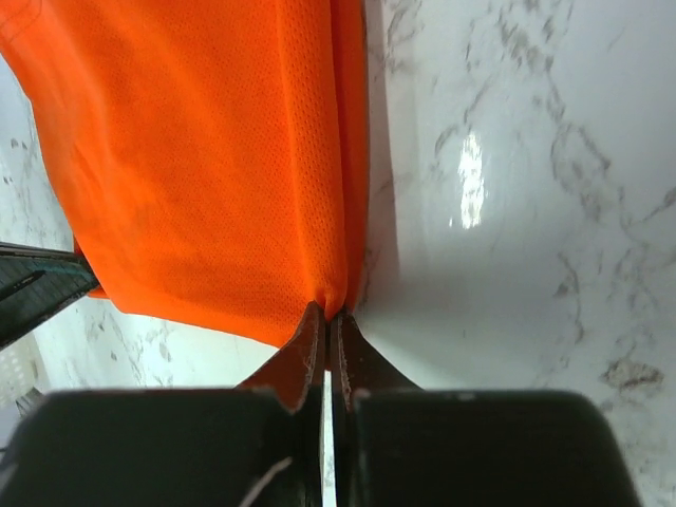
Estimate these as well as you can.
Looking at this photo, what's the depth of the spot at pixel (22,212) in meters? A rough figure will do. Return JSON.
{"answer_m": 0.36}
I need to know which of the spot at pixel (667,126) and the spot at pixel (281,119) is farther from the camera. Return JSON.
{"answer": "spot at pixel (281,119)"}
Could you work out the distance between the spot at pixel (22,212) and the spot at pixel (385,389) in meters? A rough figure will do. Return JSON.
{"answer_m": 0.41}
